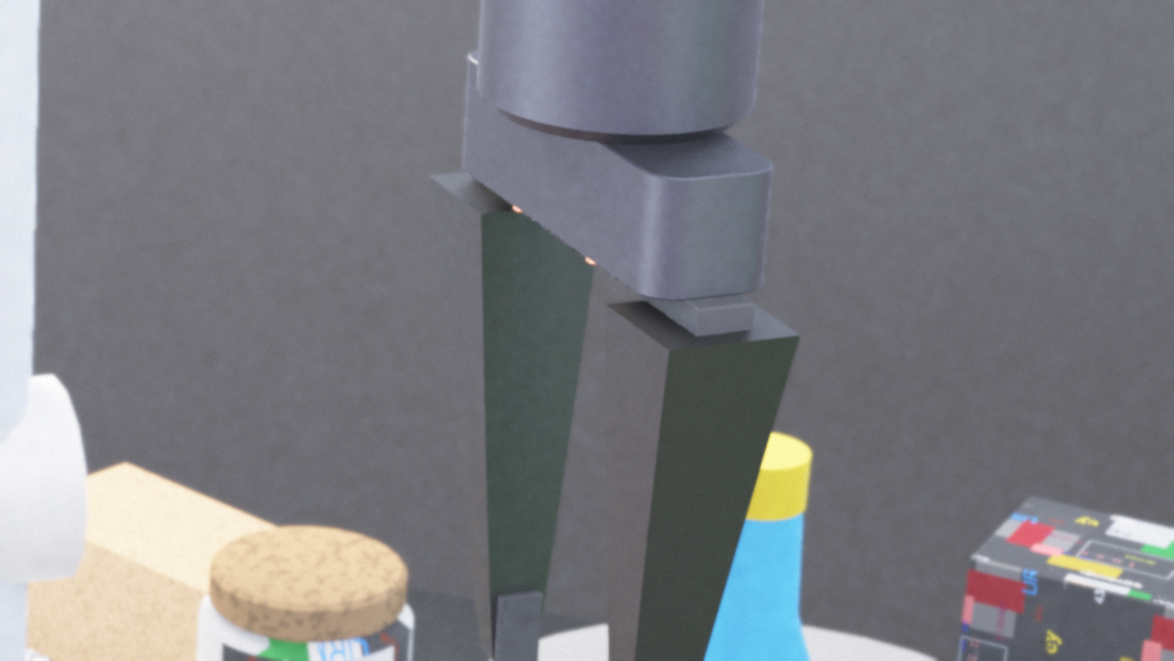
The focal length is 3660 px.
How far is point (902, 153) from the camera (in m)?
1.715
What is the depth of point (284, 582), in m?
1.292
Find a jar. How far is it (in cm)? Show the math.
Pixel: (305, 599)
Opposite edges: (208, 593), (405, 593)
Size in the image = 405 - 208 = 197 px
Real size ≈ 7.0 cm
Distance from the camera = focal length * real size / size in the image = 3660 * 7.0 / 197 = 130.1 cm
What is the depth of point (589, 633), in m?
1.494
